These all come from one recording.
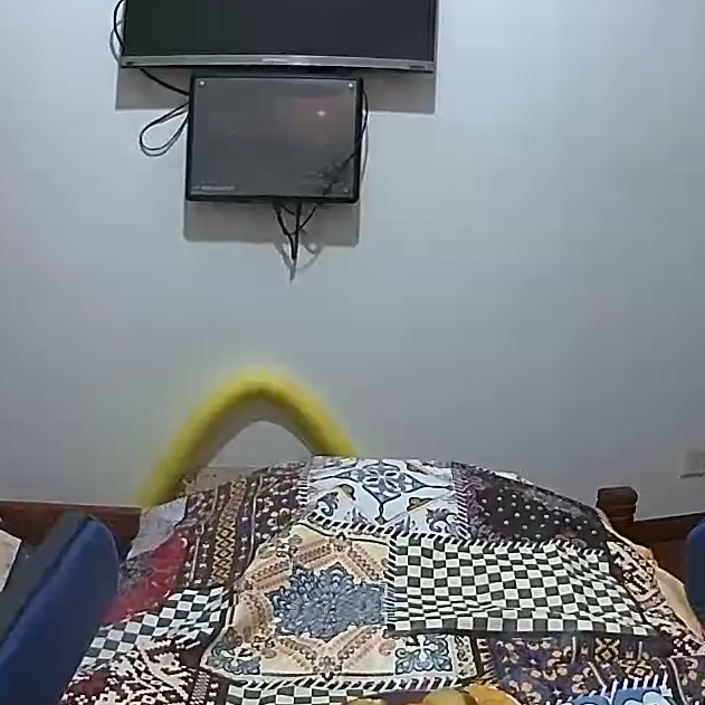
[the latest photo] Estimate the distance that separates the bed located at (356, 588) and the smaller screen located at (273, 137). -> Roughly 42.1 inches
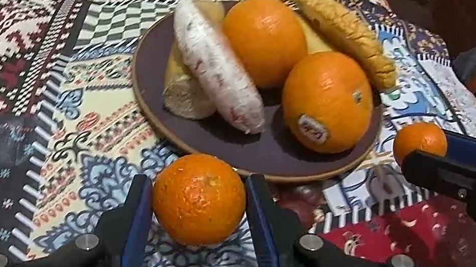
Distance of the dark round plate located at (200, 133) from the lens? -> Roughly 7.6 inches
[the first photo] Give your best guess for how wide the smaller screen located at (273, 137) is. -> Roughly 15.7 inches
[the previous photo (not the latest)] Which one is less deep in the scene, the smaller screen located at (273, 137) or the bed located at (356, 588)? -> The bed
